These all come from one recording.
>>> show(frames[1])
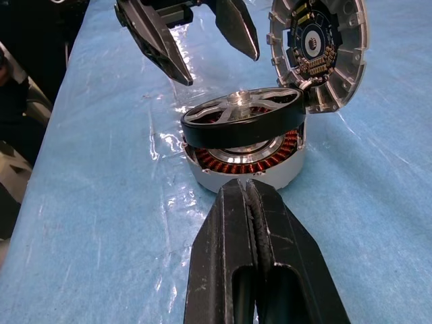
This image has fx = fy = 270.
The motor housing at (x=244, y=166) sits 17.7 centimeters from the camera.
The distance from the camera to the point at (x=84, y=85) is 36.1 centimeters.
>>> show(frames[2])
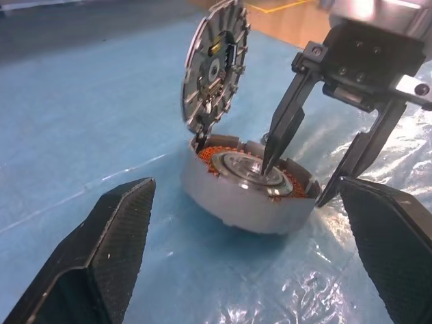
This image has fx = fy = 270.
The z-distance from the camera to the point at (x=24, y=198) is 19.7 centimeters.
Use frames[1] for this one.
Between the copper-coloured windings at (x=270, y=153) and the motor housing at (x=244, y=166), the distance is 2.0 centimeters.
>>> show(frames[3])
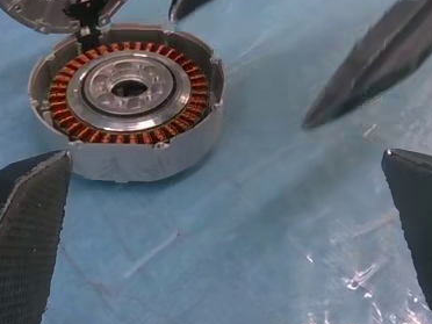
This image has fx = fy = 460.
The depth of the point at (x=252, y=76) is 26.4 centimeters.
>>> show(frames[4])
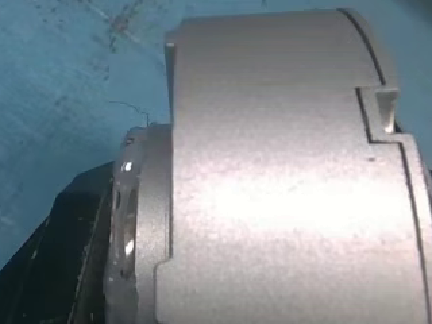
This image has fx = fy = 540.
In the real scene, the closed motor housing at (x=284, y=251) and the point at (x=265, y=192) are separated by 0.7 centimeters, point to point.
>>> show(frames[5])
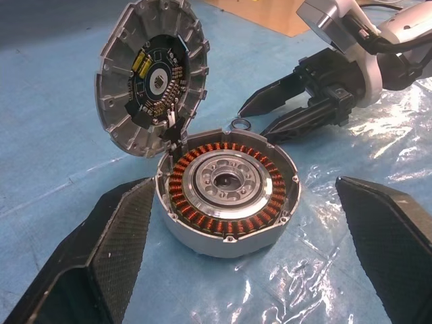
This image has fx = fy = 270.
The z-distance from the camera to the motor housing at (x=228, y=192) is 16.7 centimeters.
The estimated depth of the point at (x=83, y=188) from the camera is 19.4 centimeters.
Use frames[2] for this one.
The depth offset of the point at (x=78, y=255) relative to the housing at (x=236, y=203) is -9.6 centimeters.
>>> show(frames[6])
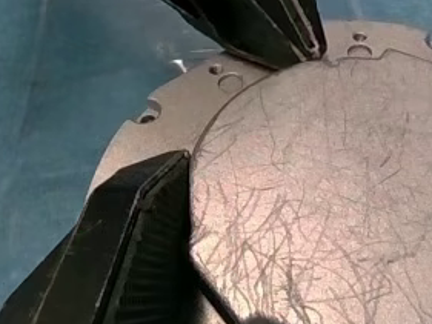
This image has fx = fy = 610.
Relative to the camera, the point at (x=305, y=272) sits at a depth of 8.5 centimeters.
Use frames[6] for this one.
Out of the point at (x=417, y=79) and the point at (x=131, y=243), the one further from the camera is the point at (x=417, y=79).
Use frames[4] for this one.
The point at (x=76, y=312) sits 6.2 centimeters from the camera.
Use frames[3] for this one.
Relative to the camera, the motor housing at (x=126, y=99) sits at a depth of 21.1 centimeters.
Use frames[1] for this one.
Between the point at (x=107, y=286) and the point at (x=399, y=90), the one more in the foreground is the point at (x=107, y=286).
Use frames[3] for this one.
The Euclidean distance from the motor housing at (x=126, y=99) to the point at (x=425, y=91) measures 16.8 centimeters.
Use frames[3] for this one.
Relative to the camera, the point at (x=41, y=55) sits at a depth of 26.9 centimeters.
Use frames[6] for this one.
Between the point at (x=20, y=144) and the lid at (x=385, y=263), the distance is 10.0 centimeters.
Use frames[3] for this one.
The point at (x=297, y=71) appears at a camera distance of 26.9 centimeters.
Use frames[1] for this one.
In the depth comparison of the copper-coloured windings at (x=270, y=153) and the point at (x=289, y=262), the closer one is the point at (x=289, y=262).
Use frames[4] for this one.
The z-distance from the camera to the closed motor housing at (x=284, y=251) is 6.2 centimeters.
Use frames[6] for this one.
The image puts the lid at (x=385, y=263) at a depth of 8.4 centimeters.
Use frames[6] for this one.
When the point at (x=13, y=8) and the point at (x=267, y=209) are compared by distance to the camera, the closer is the point at (x=267, y=209).
